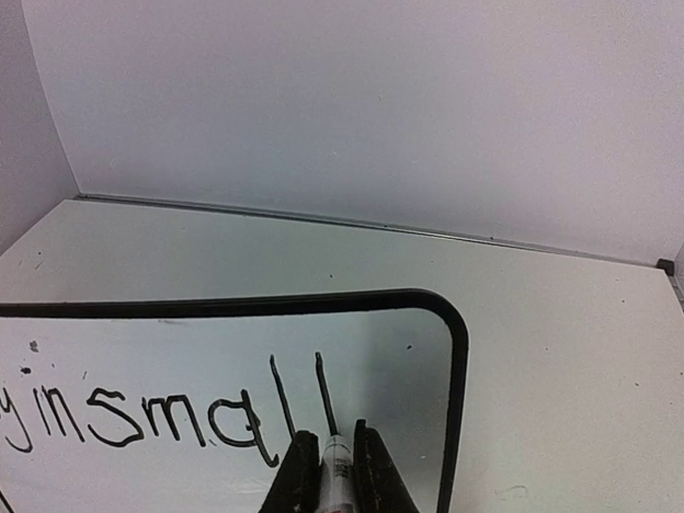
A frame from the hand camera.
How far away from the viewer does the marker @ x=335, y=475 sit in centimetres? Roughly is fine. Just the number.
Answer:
8
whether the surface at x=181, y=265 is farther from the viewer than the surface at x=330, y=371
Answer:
Yes
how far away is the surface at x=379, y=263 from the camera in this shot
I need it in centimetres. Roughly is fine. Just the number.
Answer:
46
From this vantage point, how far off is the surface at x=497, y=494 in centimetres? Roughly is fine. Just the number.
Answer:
24
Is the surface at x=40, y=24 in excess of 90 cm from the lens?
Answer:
No
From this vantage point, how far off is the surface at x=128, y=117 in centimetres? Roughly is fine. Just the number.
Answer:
55
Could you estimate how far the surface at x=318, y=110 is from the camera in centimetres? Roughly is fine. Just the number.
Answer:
47
